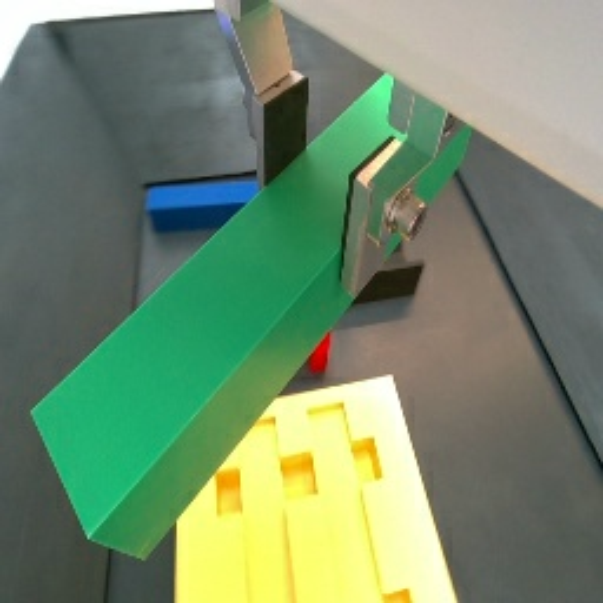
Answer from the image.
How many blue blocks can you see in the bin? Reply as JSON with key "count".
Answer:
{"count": 1}
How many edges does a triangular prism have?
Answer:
Nine edges
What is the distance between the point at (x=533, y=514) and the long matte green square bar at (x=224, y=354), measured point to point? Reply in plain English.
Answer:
The distance is about 0.409 metres.
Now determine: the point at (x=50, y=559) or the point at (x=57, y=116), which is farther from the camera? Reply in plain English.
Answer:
The point at (x=57, y=116) is farther.
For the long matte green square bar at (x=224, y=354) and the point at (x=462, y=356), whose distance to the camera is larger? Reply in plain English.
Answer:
The point at (x=462, y=356), I'd say.
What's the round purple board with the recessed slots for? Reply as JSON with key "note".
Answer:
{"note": "There's no round purple board; the one with recessed slots is yellow with straight edges. Its purpose isn't clear from the photo."}
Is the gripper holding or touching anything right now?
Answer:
Yes, it's holding a long green bar between its fingers.
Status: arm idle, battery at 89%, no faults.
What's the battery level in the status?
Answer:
89%
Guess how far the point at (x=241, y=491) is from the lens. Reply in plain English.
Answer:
Maybe 0.352 metres.
